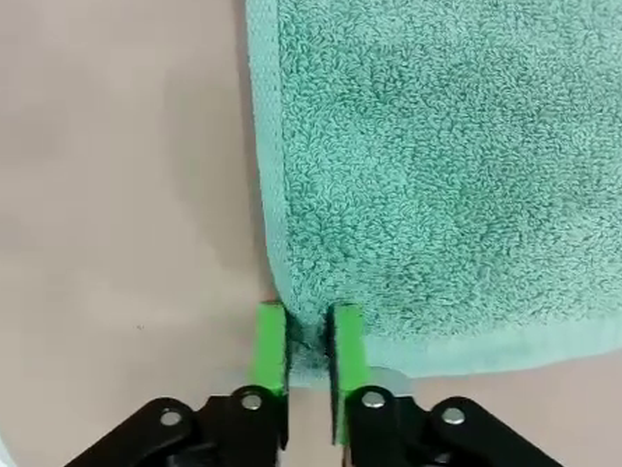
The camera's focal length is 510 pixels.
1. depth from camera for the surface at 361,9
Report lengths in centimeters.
11.9
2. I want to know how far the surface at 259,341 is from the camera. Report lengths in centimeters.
12.9
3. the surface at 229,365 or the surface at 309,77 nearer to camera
surface at 309,77
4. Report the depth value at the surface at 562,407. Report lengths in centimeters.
18.1
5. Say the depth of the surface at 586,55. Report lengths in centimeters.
12.5
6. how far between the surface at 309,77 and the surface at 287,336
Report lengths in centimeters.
7.4
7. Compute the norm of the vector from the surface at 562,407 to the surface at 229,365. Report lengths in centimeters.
13.3
